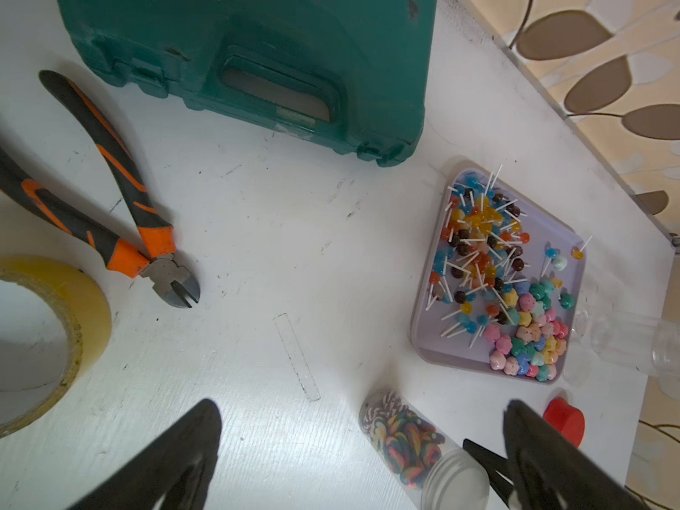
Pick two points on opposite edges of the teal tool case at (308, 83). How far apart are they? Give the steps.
Real size ≈ 23.6 cm
Edges: (108, 83), (426, 83)
Apparent size = 426 - 108 = 318 px
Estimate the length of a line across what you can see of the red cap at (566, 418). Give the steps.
Real size ≈ 6.9 cm
Edges: (549, 403), (583, 434)
Apparent size = √((583 - 549)² + (434 - 403)²) = 46 px
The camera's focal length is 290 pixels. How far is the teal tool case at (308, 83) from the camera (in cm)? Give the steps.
Depth = focal length × real size / apparent size = 290 × 23.6 / 318 = 21.5 cm
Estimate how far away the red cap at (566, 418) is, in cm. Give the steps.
Depth = focal length × real size / apparent size = 290 × 6.9 / 46 = 43.5 cm
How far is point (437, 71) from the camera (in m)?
0.325
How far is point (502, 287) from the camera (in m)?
0.372
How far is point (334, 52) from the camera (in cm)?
21.4
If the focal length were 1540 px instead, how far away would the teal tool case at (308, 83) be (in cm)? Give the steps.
Depth = focal length × real size / apparent size = 1540 × 23.6 / 318 = 114.3 cm
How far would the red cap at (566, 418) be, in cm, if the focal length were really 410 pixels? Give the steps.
Depth = focal length × real size / apparent size = 410 × 6.9 / 46 = 61.5 cm
